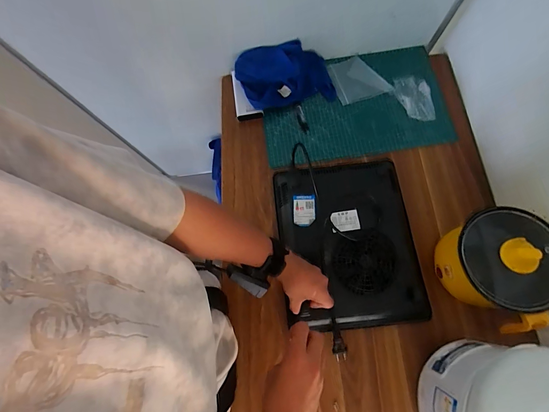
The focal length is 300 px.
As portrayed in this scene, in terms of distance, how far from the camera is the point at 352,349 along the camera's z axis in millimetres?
586

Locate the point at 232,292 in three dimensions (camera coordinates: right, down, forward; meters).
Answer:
(-0.086, 0.177, 0.610)

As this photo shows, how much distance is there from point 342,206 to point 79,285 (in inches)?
19.01

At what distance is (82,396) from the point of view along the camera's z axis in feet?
0.676

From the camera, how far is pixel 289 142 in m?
0.729

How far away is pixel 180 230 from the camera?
1.147 ft

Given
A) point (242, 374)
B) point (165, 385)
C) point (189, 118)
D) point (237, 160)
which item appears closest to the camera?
point (165, 385)

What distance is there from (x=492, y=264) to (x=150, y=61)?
103.6cm

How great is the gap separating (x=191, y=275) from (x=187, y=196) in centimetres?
9.3

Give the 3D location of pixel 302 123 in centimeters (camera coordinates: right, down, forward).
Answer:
(6.8, -20.4, 73.4)

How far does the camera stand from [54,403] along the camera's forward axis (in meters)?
0.189

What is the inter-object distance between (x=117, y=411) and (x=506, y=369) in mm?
449

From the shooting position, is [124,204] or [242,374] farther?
[242,374]

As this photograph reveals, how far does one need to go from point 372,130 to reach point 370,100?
96 millimetres

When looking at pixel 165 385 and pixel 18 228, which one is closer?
pixel 18 228

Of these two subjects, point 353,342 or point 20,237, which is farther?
point 353,342

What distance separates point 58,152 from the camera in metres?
0.230

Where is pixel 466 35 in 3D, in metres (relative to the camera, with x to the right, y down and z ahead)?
(0.492, -0.437, 0.759)

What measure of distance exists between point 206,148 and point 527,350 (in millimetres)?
1243

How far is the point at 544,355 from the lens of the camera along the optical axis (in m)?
0.381

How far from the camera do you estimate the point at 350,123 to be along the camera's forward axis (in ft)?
2.385

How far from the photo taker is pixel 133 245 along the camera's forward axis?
26.9 centimetres

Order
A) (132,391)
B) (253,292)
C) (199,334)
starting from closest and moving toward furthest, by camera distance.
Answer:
(132,391)
(199,334)
(253,292)
